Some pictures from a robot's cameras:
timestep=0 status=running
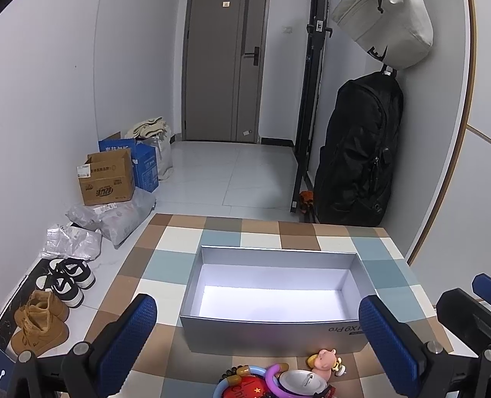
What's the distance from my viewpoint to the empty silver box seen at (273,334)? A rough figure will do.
Along the camera's viewing axis, the empty silver box seen at (273,334) is 18 centimetres out.
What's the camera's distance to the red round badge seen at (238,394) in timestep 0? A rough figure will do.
Judging by eye, the red round badge seen at (238,394) in timestep 0 is 15 centimetres from the camera.
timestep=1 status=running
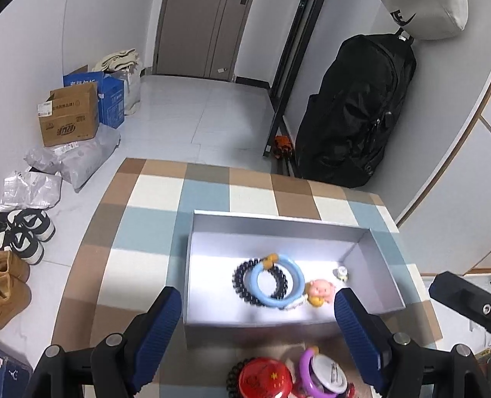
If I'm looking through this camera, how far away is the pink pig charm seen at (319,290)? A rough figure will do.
The pink pig charm seen at (319,290) sits 21 centimetres from the camera.
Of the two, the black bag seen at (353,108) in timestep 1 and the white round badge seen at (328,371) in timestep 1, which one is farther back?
When the black bag seen at (353,108) in timestep 1 and the white round badge seen at (328,371) in timestep 1 are compared by camera distance, the farther is the black bag.
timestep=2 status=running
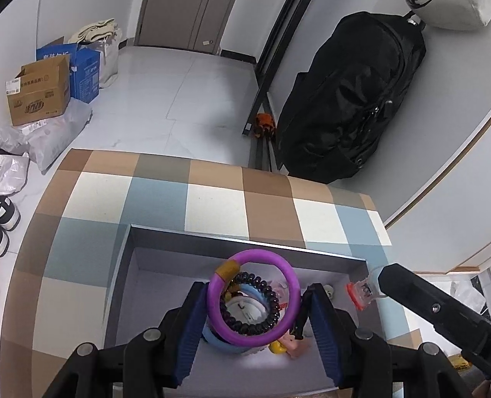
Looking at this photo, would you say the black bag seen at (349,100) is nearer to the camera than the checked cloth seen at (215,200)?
No.
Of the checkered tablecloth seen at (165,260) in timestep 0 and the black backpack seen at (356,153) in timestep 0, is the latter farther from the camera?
Yes.
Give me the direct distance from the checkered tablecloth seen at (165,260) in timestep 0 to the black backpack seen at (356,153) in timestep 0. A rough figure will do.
The vector from the checkered tablecloth seen at (165,260) in timestep 0 to the black backpack seen at (356,153) in timestep 0 has a length of 47 centimetres.
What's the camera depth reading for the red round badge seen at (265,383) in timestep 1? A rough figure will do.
The camera's distance to the red round badge seen at (265,383) in timestep 1 comes out to 14 centimetres.
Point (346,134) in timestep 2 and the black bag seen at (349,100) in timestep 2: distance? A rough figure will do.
Between point (346,134) in timestep 2 and the black bag seen at (349,100) in timestep 2, the distance is 7 centimetres.
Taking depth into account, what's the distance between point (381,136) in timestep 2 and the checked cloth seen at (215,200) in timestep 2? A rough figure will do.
The vector from point (381,136) in timestep 2 to the checked cloth seen at (215,200) in timestep 2 has a length of 43 centimetres.
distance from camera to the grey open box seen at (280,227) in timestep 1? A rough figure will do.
Looking through the camera, the grey open box seen at (280,227) in timestep 1 is about 22 centimetres away.
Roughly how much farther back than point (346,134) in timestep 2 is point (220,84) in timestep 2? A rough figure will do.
The depth gap between point (346,134) in timestep 2 and the farther point (220,84) in timestep 2 is 111 centimetres.
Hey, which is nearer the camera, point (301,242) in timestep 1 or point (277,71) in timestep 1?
Of point (301,242) in timestep 1 and point (277,71) in timestep 1, the shallower in depth is point (301,242) in timestep 1.
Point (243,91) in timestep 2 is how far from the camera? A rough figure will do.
Point (243,91) in timestep 2 has a depth from the camera of 156 centimetres.
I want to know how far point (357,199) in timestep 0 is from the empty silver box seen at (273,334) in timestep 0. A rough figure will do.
The direct distance between point (357,199) in timestep 0 and the empty silver box seen at (273,334) in timestep 0 works out to 47 centimetres.
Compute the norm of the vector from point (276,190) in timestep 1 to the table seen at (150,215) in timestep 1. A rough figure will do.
The segment joining point (276,190) in timestep 1 and the table seen at (150,215) in timestep 1 has a length of 18 centimetres.
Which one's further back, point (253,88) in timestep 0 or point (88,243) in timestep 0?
Of point (253,88) in timestep 0 and point (88,243) in timestep 0, the more distant from the viewpoint is point (253,88) in timestep 0.
